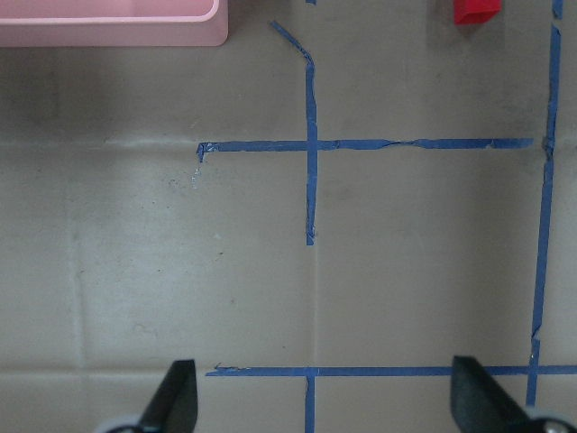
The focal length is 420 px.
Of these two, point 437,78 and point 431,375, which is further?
point 431,375

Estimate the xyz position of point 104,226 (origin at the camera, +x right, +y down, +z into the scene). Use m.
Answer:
(-0.193, 0.011, 0.435)

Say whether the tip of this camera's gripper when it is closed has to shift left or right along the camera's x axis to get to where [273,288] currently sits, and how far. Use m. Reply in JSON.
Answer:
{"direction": "left", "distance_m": 0.029}

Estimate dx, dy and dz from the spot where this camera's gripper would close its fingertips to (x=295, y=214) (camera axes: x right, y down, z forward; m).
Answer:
(-0.007, -0.060, 0.271)

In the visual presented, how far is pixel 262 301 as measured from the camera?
0.444 m

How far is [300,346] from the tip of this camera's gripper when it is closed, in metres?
0.301

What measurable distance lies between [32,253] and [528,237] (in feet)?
1.695

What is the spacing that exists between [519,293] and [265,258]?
0.270 m

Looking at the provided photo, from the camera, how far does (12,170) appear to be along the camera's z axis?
428mm

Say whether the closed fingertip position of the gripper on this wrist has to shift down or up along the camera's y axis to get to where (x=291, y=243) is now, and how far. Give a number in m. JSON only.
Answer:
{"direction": "up", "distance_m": 0.030}

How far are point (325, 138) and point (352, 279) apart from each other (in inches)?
5.84

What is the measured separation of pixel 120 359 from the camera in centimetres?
45.4

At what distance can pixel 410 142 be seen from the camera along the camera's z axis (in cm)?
42.1

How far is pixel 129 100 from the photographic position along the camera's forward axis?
1.370 ft

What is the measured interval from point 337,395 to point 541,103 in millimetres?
368

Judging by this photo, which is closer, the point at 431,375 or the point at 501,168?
the point at 501,168

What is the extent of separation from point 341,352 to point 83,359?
0.279m

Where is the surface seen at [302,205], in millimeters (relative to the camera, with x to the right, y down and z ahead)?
(12, -12, 430)

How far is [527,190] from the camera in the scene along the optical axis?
16.77 inches

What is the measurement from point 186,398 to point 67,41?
36.5 centimetres

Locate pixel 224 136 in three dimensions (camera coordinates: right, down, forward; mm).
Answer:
(-67, -80, 422)

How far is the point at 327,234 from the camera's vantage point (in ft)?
1.423

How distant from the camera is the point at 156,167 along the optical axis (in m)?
0.426

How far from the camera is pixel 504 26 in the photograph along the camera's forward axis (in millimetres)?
405

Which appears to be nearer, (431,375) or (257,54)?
(257,54)
